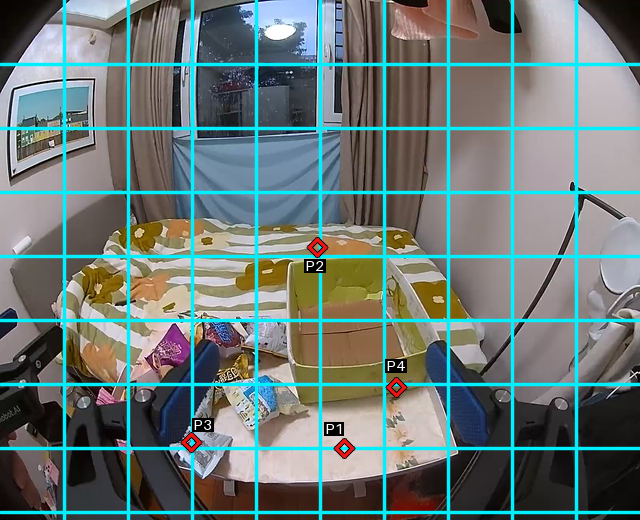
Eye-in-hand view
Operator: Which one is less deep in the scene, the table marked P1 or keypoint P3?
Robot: keypoint P3
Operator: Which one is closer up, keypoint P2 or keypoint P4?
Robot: keypoint P4
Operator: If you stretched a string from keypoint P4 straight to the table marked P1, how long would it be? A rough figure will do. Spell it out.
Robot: fourteen centimetres
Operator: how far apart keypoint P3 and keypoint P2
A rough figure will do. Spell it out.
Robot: one hundred centimetres
